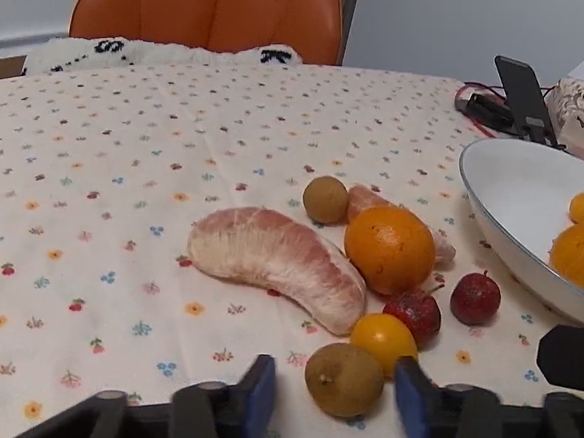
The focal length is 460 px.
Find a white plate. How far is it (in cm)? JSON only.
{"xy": [520, 184], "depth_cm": 32.2}
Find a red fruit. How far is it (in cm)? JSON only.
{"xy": [475, 300], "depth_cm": 21.0}
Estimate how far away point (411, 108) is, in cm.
45.0
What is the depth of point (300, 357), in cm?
18.2
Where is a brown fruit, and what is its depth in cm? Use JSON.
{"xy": [343, 379], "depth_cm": 15.4}
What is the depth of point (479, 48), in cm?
116.6
